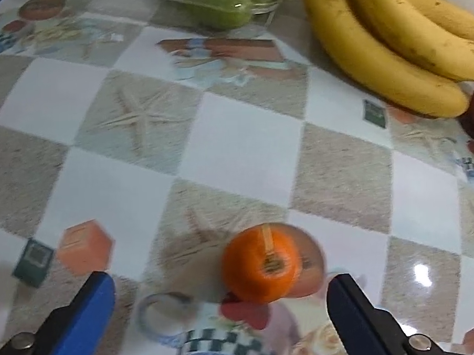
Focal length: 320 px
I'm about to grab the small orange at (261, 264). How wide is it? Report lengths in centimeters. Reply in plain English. I'd say 3.7 centimeters.
